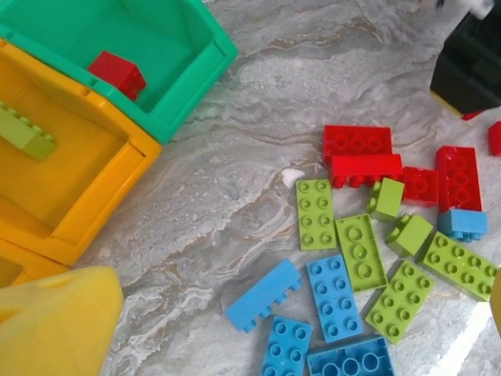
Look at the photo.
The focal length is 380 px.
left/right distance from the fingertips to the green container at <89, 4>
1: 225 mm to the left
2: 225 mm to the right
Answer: 1: 225 mm to the left
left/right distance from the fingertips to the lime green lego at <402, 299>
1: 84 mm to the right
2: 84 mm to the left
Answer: 1: 84 mm to the right
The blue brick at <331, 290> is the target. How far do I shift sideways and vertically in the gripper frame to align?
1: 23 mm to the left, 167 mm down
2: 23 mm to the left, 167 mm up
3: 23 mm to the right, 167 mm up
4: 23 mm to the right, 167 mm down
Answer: 4: 23 mm to the right, 167 mm down
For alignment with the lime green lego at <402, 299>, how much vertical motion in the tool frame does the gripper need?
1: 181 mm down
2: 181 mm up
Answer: 1: 181 mm down
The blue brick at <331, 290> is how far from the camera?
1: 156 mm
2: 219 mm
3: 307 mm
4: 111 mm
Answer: 3: 307 mm
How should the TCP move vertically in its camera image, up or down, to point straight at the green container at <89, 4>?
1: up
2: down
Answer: 1: up
